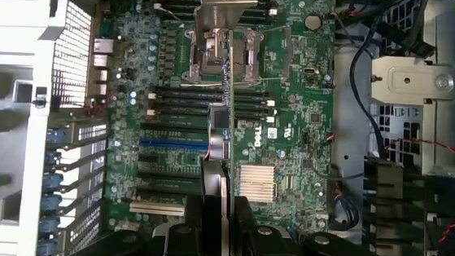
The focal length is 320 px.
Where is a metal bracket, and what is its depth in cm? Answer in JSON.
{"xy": [404, 81], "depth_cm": 31.7}
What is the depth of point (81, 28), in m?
0.363
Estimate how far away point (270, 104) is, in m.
0.387
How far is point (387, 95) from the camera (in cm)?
31.6
